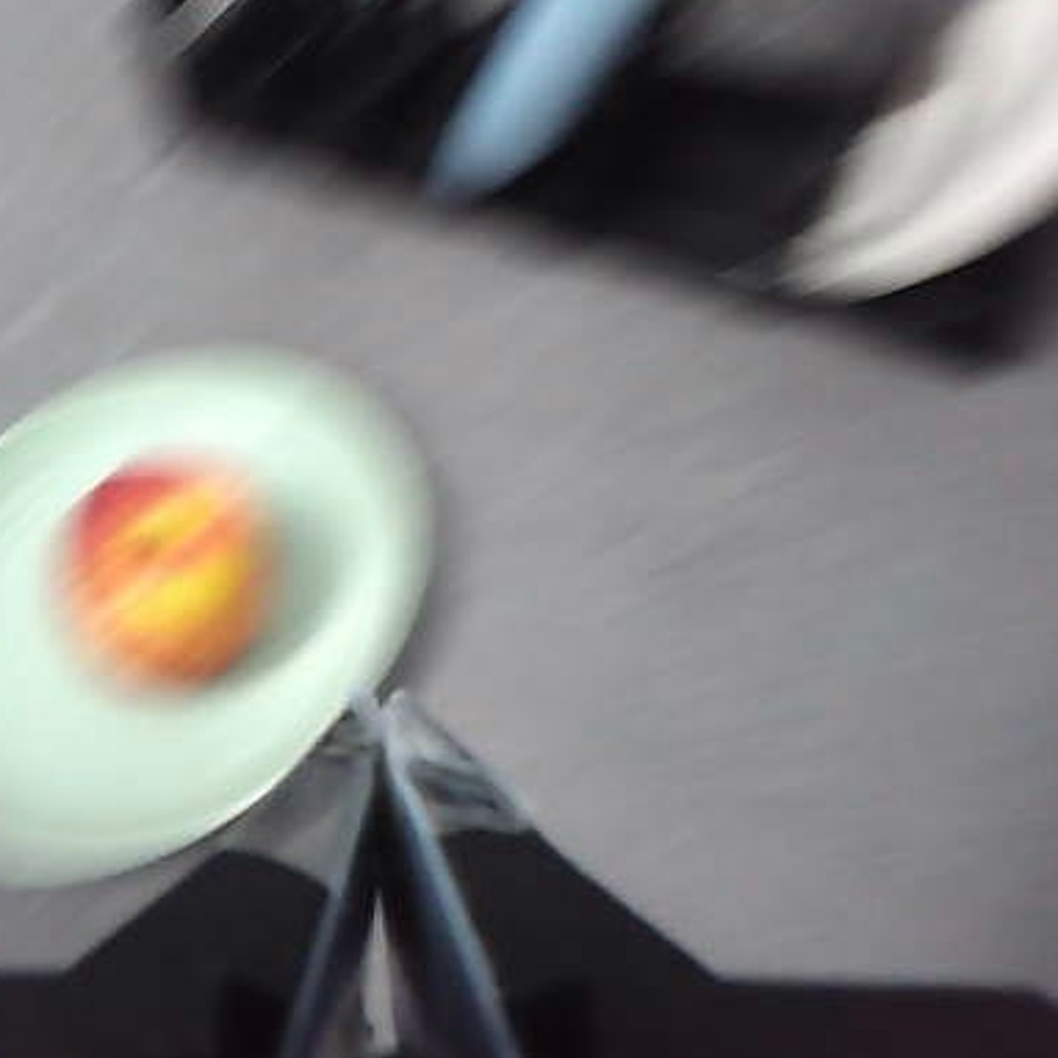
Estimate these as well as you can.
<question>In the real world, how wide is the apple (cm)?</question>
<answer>6.8</answer>
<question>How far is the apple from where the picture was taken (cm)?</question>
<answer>39.8</answer>
